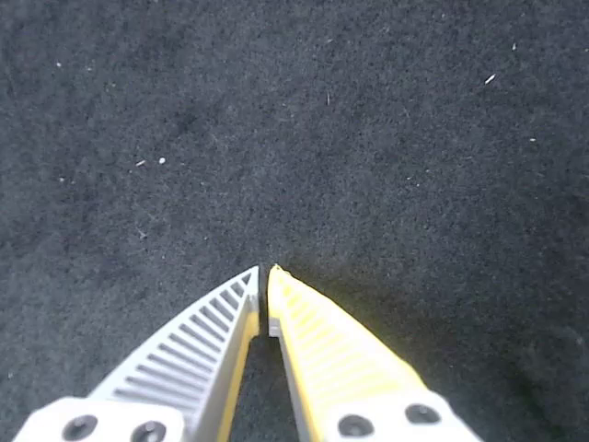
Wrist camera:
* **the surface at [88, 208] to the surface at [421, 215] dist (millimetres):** 109
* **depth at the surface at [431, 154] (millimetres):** 138
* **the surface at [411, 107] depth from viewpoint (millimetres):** 140
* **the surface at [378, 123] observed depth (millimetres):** 139
